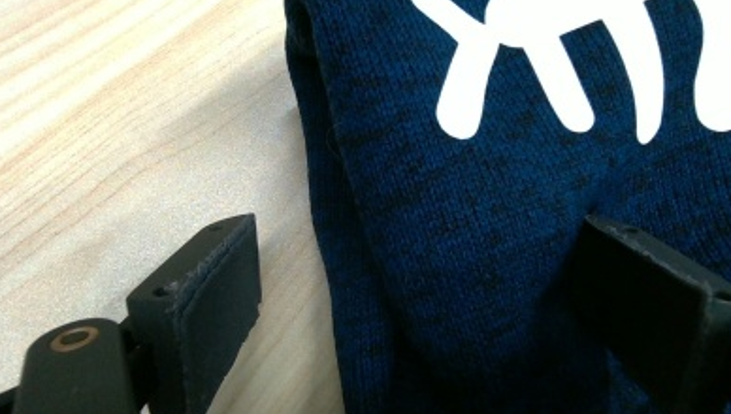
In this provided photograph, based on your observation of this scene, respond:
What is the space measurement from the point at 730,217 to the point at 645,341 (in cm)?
5.3

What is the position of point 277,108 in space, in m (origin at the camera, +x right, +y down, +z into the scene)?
(-0.026, -0.029, 0.122)

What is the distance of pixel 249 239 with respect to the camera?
85 mm

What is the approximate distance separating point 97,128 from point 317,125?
0.062 m

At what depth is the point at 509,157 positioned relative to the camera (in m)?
0.078

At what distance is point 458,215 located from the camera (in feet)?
0.243

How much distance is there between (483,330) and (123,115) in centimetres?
10.8

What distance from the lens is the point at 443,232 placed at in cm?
7.4

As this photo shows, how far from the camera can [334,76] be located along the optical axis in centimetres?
7.5

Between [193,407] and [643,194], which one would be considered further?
[643,194]

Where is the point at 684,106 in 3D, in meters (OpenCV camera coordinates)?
(0.078, -0.025, 0.097)

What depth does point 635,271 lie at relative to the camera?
2.82 inches

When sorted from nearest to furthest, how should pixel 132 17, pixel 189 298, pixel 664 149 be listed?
1. pixel 189 298
2. pixel 664 149
3. pixel 132 17

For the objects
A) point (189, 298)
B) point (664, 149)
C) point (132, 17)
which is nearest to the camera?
point (189, 298)

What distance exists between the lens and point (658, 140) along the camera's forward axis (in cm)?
9.7

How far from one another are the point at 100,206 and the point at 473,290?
0.308 feet

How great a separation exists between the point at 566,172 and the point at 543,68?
0.023 m

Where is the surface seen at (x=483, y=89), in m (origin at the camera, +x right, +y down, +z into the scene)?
(0.023, -0.023, 0.079)

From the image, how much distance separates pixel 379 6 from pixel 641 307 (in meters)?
0.072

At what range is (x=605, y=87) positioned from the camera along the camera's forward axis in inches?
3.54

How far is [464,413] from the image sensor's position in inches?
3.16

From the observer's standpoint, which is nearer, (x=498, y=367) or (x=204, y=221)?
(x=498, y=367)

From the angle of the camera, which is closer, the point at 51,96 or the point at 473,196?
the point at 473,196
